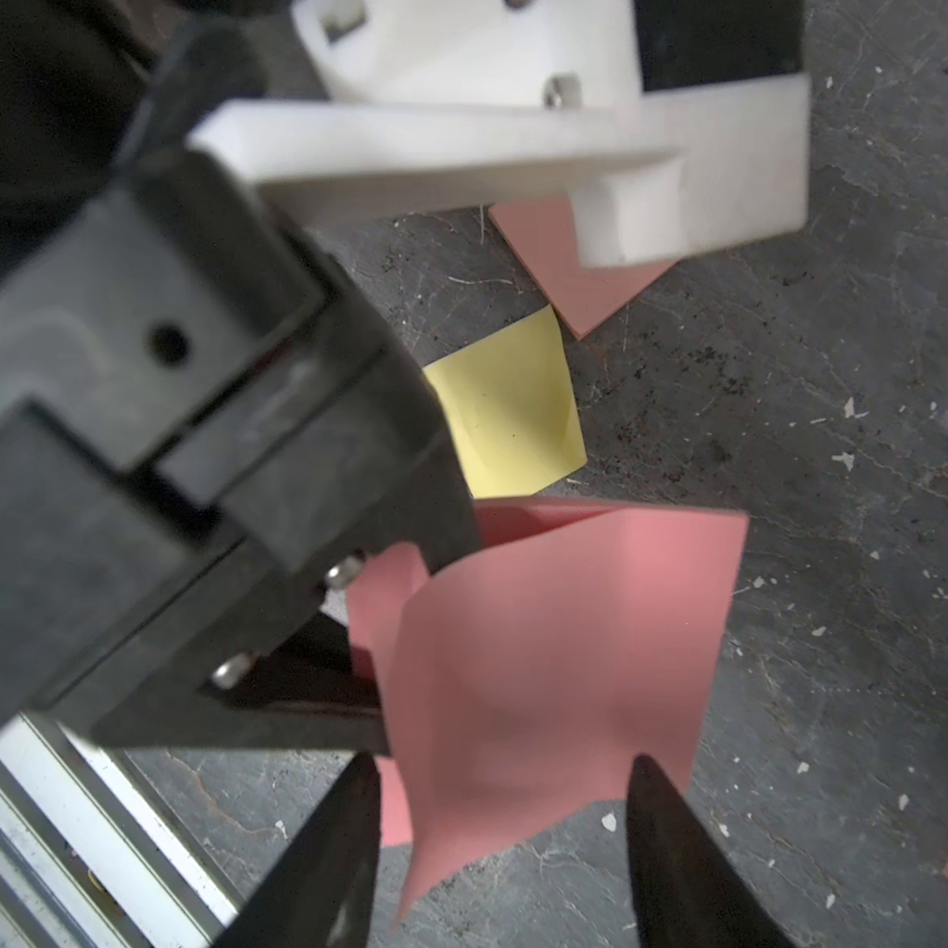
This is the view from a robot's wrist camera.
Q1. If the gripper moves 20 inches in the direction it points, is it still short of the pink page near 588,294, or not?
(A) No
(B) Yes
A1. A

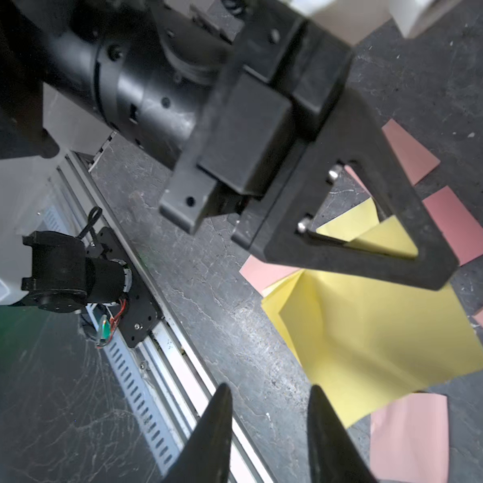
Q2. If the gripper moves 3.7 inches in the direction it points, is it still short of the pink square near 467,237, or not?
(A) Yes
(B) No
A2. A

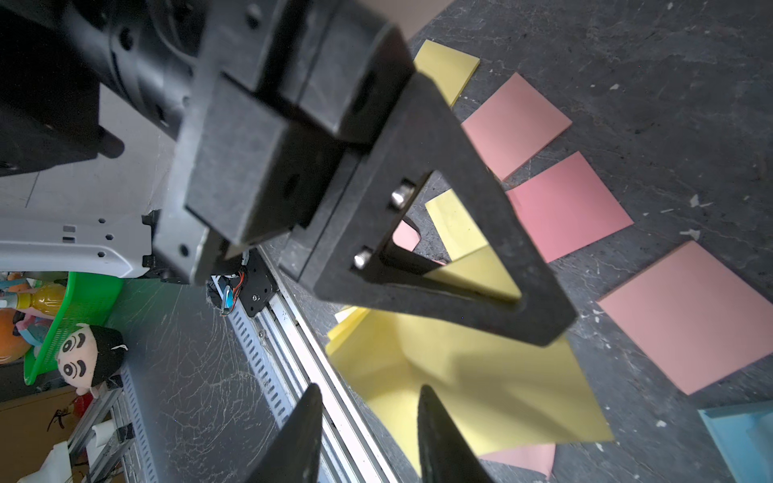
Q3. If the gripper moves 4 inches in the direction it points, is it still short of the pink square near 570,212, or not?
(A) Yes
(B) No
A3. A

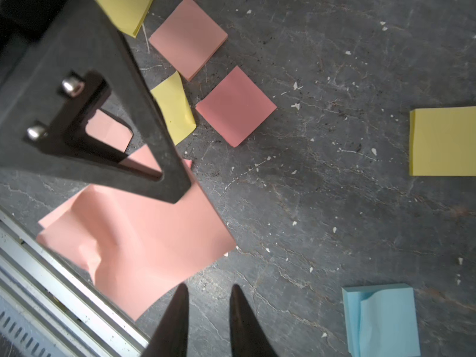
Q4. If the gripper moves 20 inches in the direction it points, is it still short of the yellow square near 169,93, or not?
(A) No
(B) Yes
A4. A

